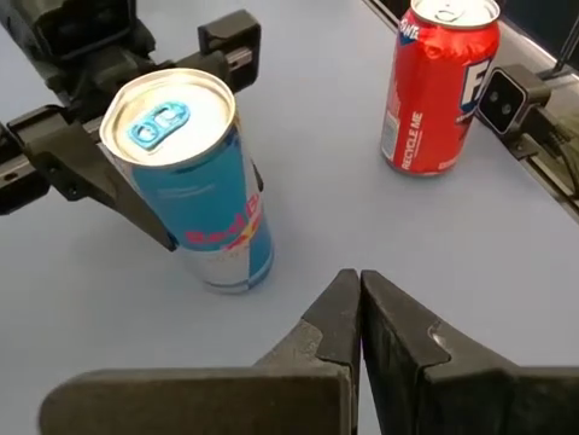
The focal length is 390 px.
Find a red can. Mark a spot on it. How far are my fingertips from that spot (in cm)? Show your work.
Where the fingertips would meet: pixel (358, 289), depth: about 11.0 cm
Red can: pixel (448, 36), depth: about 23.3 cm
Forward = object depth - fingertip depth = 23.3 - 11.0 = 12.3 cm
Right of the fingertips: about 6.5 cm
Down from the fingertips: about -12.9 cm
Distance = sqrt(forward^2 + right^2 + down^2) = sqrt(12.3^2 + 6.5^2 + (-12.9)^2) = 19.0 cm
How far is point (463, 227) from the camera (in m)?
0.287
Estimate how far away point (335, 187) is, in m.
0.310
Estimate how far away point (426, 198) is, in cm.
30.4
